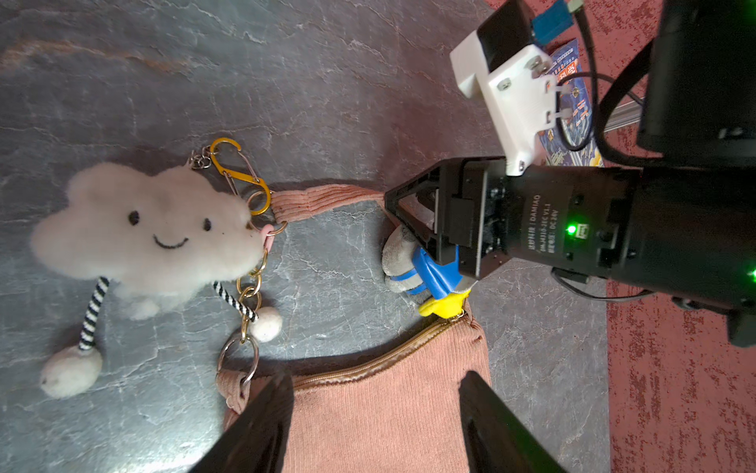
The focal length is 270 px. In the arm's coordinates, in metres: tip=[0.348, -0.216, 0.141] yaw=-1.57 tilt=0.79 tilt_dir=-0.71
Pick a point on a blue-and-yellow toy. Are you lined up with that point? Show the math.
Blue-and-yellow toy: at (433, 278)
Where the gripper would land if lowered vertically: (282, 321)
Error right in the picture ~ 0.095 m
Error up in the picture ~ 0.030 m
Picture right, in the arm's axes = (cos(yaw), sin(yaw)) = (cos(-1.57), sin(-1.57)) = (0.001, -1.000)
Picture up, in the arm's axes = (-sin(yaw), cos(yaw)) = (1.000, 0.001)
Move = error right * picture right + error up * picture up = 0.095 * (0.001, -1.000) + 0.030 * (1.000, 0.001) = (0.030, -0.095) m
Target = tip + move = (0.348, -0.216) + (0.030, -0.095) = (0.378, -0.311) m
Distance to move = sqrt(0.030**2 + (-0.095)**2) = 0.100 m
Lined up (within 0.02 m)? 0.100 >= 0.02, so no
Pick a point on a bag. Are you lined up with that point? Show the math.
Bag: at (380, 410)
Where the gripper would land if lowered vertically: (282, 321)
Error right in the picture ~ 0.079 m
Error up in the picture ~ -0.075 m
Picture right, in the arm's axes = (cos(yaw), sin(yaw)) = (cos(-1.57), sin(-1.57)) = (0.001, -1.000)
Picture up, in the arm's axes = (-sin(yaw), cos(yaw)) = (1.000, 0.001)
Move = error right * picture right + error up * picture up = 0.079 * (0.001, -1.000) + (-0.075) * (1.000, 0.001) = (-0.075, -0.079) m
Target = tip + move = (0.348, -0.216) + (-0.075, -0.079) = (0.273, -0.295) m
Distance to move = sqrt((-0.075)**2 + (-0.079)**2) = 0.109 m
Lined up (within 0.02 m)? 0.109 >= 0.02, so no
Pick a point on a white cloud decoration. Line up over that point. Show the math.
White cloud decoration: at (151, 233)
Where the gripper would land if lowered vertically: (282, 321)
Error right in the picture ~ -0.077 m
Error up in the picture ~ 0.056 m
Picture right, in the arm's axes = (cos(yaw), sin(yaw)) = (cos(-1.57), sin(-1.57)) = (0.001, -1.000)
Picture up, in the arm's axes = (-sin(yaw), cos(yaw)) = (1.000, 0.001)
Move = error right * picture right + error up * picture up = -0.077 * (0.001, -1.000) + 0.056 * (1.000, 0.001) = (0.056, 0.077) m
Target = tip + move = (0.348, -0.216) + (0.056, 0.077) = (0.404, -0.139) m
Distance to move = sqrt(0.056**2 + 0.077**2) = 0.095 m
Lined up before the move (within 0.02 m)? 0.095 >= 0.02, so no
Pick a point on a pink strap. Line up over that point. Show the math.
Pink strap: at (323, 196)
Where the gripper would land if lowered vertically: (282, 321)
Error right in the picture ~ 0.030 m
Error up in the picture ~ 0.094 m
Picture right, in the arm's axes = (cos(yaw), sin(yaw)) = (cos(-1.57), sin(-1.57)) = (0.001, -1.000)
Picture up, in the arm's axes = (-sin(yaw), cos(yaw)) = (1.000, 0.001)
Move = error right * picture right + error up * picture up = 0.030 * (0.001, -1.000) + 0.094 * (1.000, 0.001) = (0.094, -0.030) m
Target = tip + move = (0.348, -0.216) + (0.094, -0.030) = (0.442, -0.246) m
Distance to move = sqrt(0.094**2 + (-0.030)**2) = 0.099 m
Lined up before the move (within 0.02 m)? 0.099 >= 0.02, so no
